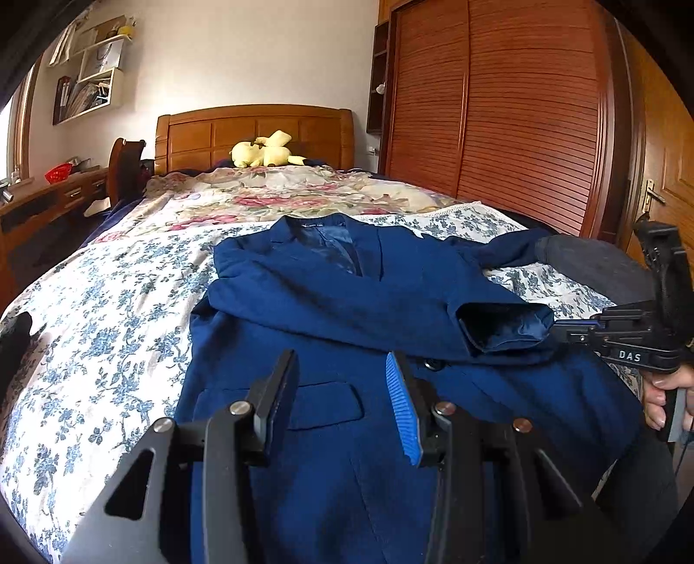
Give the depth of the tall wardrobe seen at <499, 109> relative to the camera.
1. 1493 mm
2. 781 mm
2.
Is the dark button seen at <430, 363> located more distant from the camera compared to the flapped pocket seen at <325, 404>?
1. Yes
2. No
1.
Camera-to-jacket seen at <347, 304> range?
1. 327 mm
2. 492 mm
1.
Tell me the distance from the viewpoint to the surface at <414, 342>.
1. 1231 mm
2. 569 mm
3. 263 mm
4. 122 mm
3.
What distance is the soft yellow plush toy seen at <265, 150> from the camera at?
1. 1480 mm
2. 2845 mm
1.
Given the surface at <341, 165> and the surface at <275, 115>, return the one farther from the camera.
1. the surface at <275, 115>
2. the surface at <341, 165>
2.
Between the surface at <246, 455> and the surface at <442, 370>, which is nearer the lens?
1. the surface at <442, 370>
2. the surface at <246, 455>
2.
Distance between the soft yellow plush toy seen at <265, 150> and the tall wardrobe seen at <499, 109> please
1. 5091 mm
2. 9880 mm
3. 2623 mm
4. 1351 mm
4.
